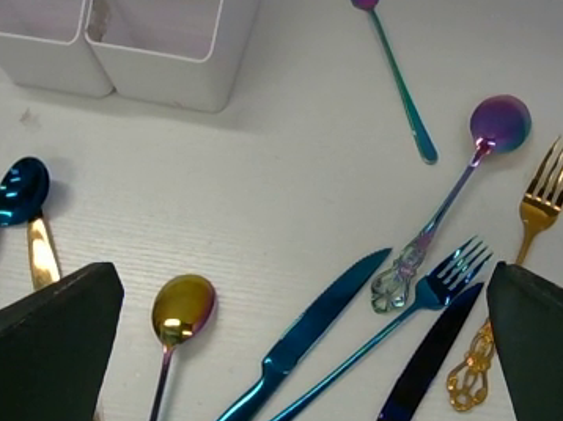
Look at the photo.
Q: To place a cup beside the gold fork at pixel column 541, row 208 on the side away from the slim shiny blue metal fork at pixel column 436, row 291, should it go left or right of the gold fork at pixel column 541, row 208 in the image?
A: right
Q: Suppose a robot must pull the slim shiny blue metal fork at pixel column 436, row 291, not push it, so it lines up with the image centre. Which side of the slim shiny blue metal fork at pixel column 436, row 291 should the gripper hold, left or right?
A: left
Q: To put the gold fork at pixel column 541, row 208 at the image centre by sliding the object itself, should it move right or left?
A: left
